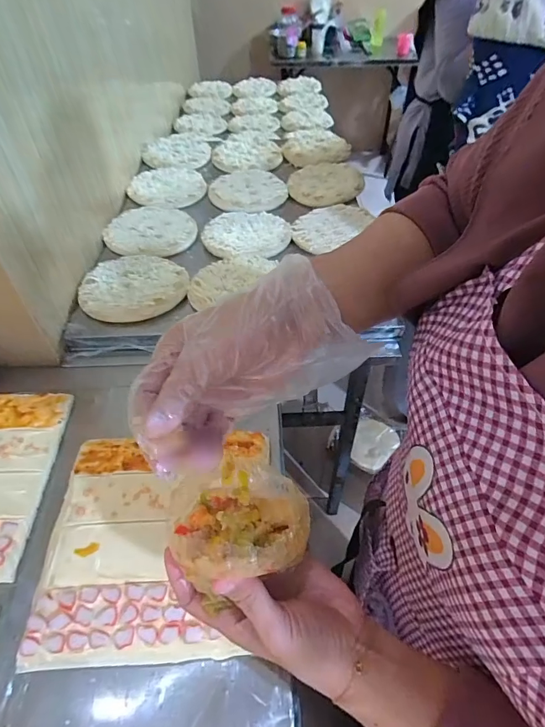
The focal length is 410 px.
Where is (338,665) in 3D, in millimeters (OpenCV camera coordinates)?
(41, 186, 251)

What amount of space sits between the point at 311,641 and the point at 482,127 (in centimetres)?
69.3

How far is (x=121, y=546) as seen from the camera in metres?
0.455

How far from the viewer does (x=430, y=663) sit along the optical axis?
0.257 meters

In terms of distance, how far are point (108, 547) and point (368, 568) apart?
286 millimetres

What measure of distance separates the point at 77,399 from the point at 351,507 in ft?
2.932

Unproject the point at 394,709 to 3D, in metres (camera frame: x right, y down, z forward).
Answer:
(0.071, 0.202, 0.238)

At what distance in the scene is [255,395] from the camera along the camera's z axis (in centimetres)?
24.7

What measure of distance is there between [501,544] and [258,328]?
15.0cm

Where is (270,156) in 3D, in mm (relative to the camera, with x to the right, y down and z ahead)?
(-7, -615, 1211)

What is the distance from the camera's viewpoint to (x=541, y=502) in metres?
0.152

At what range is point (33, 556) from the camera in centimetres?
47.8

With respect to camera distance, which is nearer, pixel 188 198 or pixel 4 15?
pixel 4 15

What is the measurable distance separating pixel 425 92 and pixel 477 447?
4.063ft

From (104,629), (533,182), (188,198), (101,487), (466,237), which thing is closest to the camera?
(533,182)

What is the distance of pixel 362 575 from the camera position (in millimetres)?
452

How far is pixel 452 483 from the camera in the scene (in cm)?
18.9

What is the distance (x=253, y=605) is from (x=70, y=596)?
0.284 meters

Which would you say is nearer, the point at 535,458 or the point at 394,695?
the point at 535,458

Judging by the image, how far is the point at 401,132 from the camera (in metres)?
1.231

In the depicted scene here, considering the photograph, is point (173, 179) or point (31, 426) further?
point (173, 179)

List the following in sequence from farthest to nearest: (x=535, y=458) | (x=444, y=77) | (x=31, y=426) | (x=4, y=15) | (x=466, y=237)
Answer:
1. (x=444, y=77)
2. (x=4, y=15)
3. (x=31, y=426)
4. (x=466, y=237)
5. (x=535, y=458)

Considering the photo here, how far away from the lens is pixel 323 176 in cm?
111.3
